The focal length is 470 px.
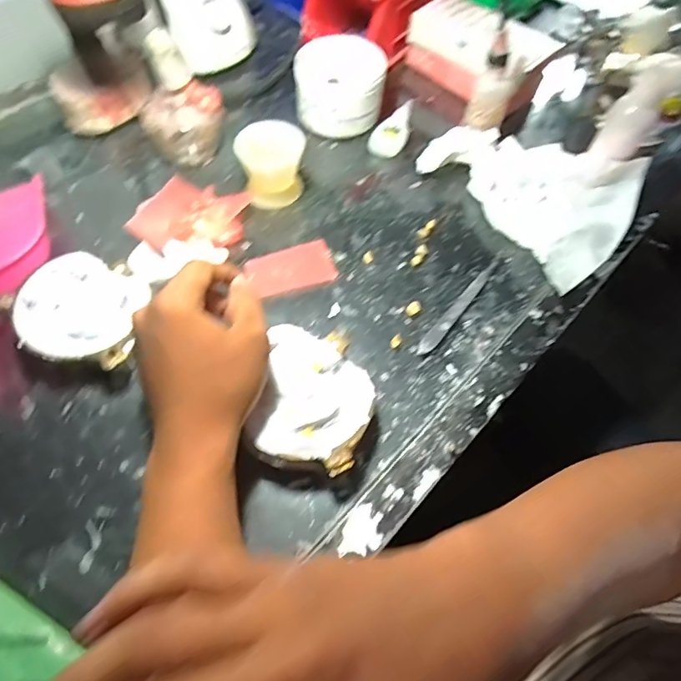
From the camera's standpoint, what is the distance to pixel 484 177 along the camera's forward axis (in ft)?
1.57

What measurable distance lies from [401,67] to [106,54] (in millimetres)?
336

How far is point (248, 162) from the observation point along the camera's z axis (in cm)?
44.1

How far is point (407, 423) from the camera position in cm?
36.5

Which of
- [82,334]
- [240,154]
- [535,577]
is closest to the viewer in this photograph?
[535,577]

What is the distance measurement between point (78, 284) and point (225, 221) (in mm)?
134

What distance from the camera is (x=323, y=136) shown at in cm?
51.9

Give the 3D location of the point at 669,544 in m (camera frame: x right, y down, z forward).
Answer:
(0.171, 0.106, 0.245)

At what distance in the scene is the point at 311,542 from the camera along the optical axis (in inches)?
12.60

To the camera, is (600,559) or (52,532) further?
(52,532)

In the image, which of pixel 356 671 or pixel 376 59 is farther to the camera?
pixel 376 59

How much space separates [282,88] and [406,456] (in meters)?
0.45

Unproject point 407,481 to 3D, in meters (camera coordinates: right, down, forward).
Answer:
(0.049, 0.103, 0.343)

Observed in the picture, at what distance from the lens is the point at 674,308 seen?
4.319 ft

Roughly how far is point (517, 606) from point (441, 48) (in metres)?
0.56

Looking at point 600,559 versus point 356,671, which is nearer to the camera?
point 356,671

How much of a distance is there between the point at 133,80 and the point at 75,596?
0.49 meters

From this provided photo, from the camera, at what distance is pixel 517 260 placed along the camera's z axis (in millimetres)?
448

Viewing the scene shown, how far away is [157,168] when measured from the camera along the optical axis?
0.49m

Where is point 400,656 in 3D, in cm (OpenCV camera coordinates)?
(1.9, 10.0, 14.9)

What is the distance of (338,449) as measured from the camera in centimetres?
32.1

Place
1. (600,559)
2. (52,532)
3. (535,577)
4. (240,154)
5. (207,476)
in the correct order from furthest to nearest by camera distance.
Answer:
(240,154) → (52,532) → (207,476) → (600,559) → (535,577)

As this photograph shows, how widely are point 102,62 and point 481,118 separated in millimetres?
393
